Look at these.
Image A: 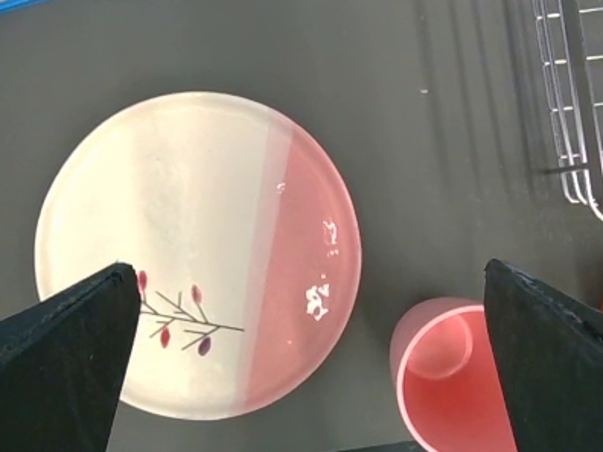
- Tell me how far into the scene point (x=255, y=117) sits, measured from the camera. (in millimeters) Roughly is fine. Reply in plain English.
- That's 381 millimetres.
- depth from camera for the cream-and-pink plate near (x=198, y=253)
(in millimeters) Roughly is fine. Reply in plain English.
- The camera is 387 millimetres from the cream-and-pink plate near (x=198, y=253).
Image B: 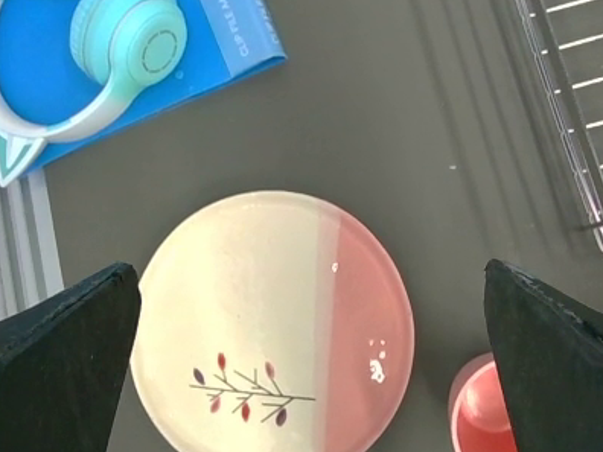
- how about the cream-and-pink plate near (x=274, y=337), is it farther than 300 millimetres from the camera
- yes
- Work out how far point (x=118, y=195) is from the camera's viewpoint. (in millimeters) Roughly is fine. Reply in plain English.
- About 473 millimetres.
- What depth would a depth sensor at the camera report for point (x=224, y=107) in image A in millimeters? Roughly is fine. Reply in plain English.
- Roughly 381 millimetres from the viewpoint.
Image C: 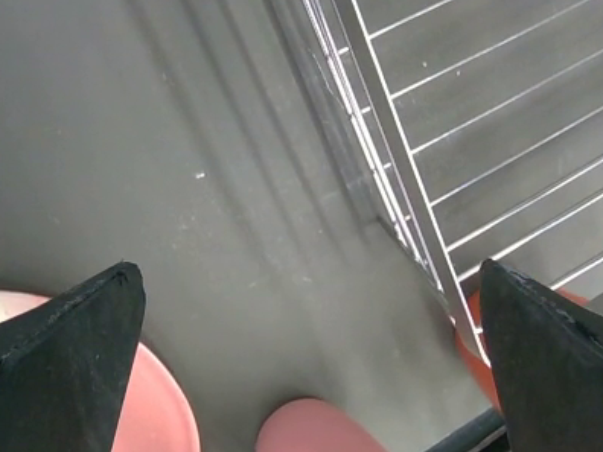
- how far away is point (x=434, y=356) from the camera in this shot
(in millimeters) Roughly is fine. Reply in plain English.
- Approximately 363 millimetres.
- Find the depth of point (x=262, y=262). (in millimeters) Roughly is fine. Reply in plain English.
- Maybe 308 millimetres.
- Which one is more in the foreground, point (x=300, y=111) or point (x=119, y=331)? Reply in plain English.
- The nearer one is point (x=119, y=331).
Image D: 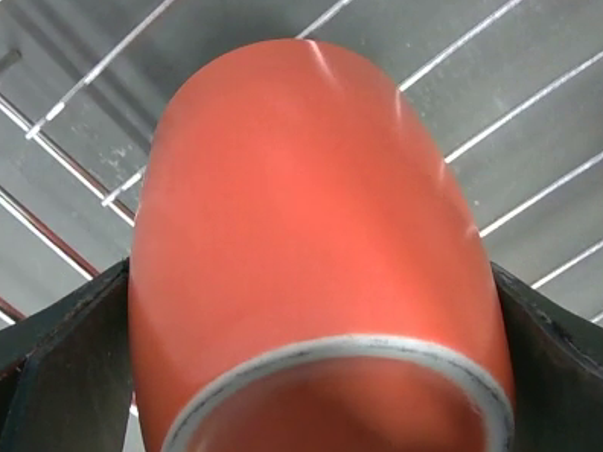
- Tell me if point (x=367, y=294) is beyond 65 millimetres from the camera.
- yes
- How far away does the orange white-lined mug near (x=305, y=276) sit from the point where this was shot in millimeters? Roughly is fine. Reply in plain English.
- The depth is 91 millimetres.
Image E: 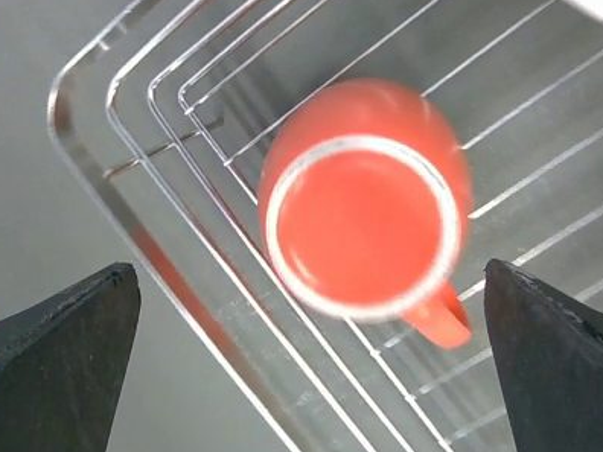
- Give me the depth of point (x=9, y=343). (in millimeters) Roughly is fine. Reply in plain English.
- Close to 94 millimetres.
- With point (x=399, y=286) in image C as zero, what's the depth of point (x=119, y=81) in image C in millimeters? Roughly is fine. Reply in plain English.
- My estimate is -79 millimetres.
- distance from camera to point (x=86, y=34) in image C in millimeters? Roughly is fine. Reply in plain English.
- It's roughly 251 millimetres from the lens.
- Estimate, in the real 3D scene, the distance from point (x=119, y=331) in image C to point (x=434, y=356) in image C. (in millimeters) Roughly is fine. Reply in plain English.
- Just about 265 millimetres.
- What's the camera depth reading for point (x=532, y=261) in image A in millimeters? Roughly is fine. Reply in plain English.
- Looks like 389 millimetres.
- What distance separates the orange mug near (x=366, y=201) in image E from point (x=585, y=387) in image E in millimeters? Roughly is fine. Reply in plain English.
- 90 millimetres
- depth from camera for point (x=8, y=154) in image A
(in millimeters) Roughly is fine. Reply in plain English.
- That's 396 millimetres.
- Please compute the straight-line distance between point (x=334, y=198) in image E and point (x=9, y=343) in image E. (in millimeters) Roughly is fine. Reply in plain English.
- About 101 millimetres apart.
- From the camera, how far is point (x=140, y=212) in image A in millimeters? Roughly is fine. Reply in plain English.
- 387 millimetres.
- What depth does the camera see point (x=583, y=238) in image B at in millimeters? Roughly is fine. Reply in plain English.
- It's about 419 millimetres away.
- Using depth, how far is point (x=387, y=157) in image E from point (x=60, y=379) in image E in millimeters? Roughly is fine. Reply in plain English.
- Close to 104 millimetres.
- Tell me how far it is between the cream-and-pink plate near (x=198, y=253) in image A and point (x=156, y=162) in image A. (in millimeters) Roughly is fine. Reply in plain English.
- Estimated: 65 millimetres.
